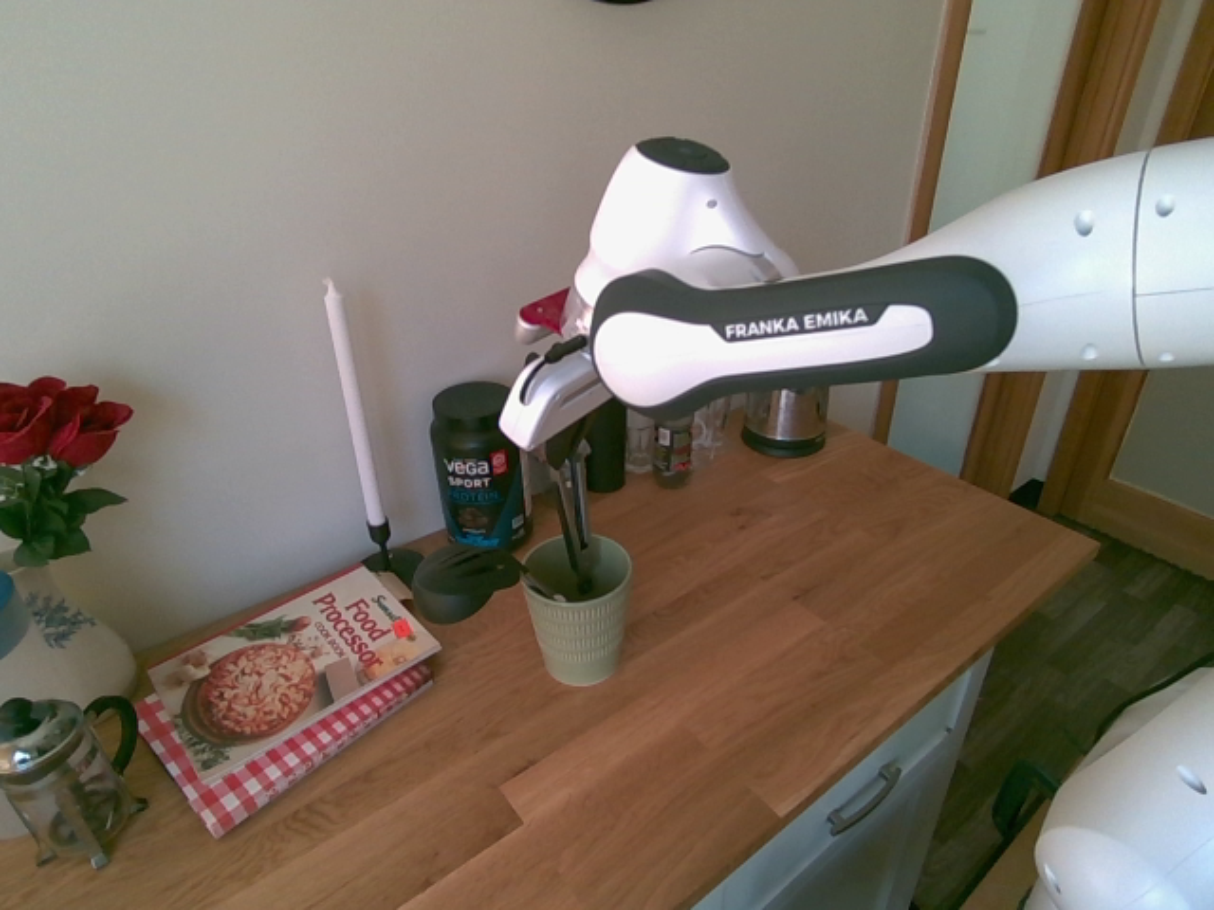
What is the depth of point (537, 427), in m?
0.632
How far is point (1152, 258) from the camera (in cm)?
35.3
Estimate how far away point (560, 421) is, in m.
0.664
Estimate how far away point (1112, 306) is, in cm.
37.0
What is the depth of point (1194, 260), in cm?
34.4
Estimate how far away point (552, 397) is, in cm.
61.4
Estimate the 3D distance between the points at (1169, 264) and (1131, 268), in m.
0.027
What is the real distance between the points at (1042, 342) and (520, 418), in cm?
38.5
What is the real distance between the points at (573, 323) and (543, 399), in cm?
7.0
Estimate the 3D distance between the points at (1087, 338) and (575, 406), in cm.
39.4
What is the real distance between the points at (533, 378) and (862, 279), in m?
0.276
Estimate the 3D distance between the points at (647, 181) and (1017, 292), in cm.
25.7
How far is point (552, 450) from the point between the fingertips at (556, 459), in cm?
2.5
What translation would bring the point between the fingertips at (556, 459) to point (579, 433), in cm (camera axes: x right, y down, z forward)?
2.5, -2.7, -4.0
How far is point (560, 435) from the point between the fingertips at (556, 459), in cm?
5.6
